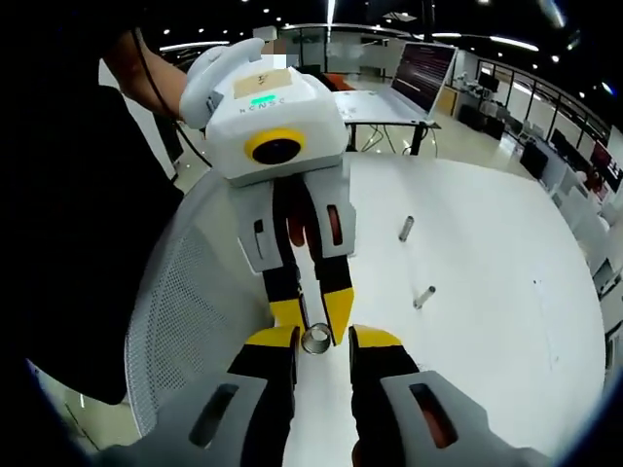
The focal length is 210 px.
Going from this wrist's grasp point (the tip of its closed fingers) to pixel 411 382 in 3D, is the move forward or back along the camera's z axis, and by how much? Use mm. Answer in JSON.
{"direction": "back", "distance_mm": 73}

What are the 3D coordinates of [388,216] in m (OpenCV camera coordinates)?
(0.146, -0.045, 0.414)

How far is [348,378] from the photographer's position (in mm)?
228

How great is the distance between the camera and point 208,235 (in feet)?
0.930

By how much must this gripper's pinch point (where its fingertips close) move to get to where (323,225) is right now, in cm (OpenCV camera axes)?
(-0.1, -7.0, 0.7)

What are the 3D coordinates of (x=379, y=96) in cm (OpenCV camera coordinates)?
(21.1, -49.6, 58.0)

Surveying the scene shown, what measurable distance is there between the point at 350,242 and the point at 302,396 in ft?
0.744

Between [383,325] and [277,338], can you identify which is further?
[383,325]

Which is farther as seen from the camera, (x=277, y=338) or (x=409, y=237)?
(x=409, y=237)

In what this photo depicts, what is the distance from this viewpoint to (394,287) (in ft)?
1.027

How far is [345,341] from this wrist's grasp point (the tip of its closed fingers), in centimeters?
16.6

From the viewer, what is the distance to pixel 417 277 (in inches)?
12.63

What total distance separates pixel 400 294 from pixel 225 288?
28.8 centimetres

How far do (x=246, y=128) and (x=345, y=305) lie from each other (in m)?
0.119

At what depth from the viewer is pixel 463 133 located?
9.463 feet

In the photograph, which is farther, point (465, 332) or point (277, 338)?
point (465, 332)

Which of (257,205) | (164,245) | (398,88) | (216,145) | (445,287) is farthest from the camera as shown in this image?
(398,88)

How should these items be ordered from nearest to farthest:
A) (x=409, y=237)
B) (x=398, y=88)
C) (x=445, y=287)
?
1. (x=445, y=287)
2. (x=409, y=237)
3. (x=398, y=88)

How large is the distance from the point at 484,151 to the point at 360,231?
12.332 ft

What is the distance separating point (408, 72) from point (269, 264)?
74.7cm

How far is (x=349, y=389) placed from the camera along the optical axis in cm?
21.8

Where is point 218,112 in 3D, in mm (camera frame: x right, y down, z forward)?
(-42, -52, 67)

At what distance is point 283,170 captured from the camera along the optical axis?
0.118 metres

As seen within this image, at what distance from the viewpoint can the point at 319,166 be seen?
0.404 ft

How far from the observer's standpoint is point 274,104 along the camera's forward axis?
6.6cm

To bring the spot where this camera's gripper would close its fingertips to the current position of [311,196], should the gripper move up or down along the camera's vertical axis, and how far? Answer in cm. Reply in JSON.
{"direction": "up", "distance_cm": 8.9}

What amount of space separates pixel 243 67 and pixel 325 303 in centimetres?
14.9
